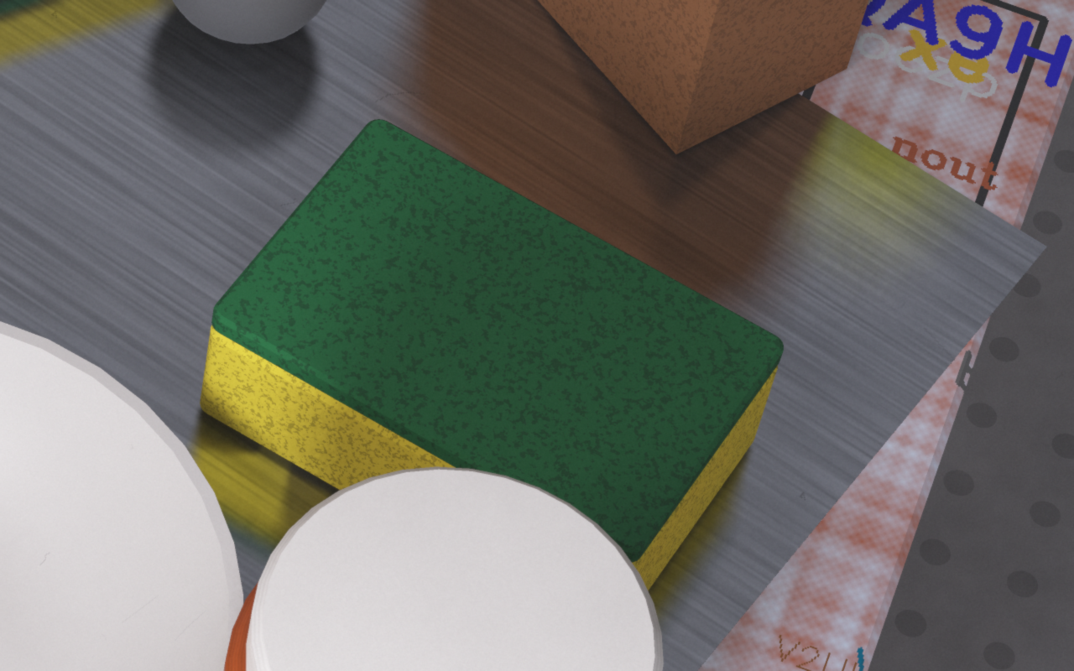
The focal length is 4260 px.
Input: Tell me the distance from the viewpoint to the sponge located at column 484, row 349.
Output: 93.3 cm
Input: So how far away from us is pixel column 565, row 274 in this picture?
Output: 94.8 cm
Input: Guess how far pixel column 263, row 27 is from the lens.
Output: 100.2 cm
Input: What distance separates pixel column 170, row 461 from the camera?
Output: 91.1 cm
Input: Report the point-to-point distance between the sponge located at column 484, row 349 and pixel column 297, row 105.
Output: 11.0 cm
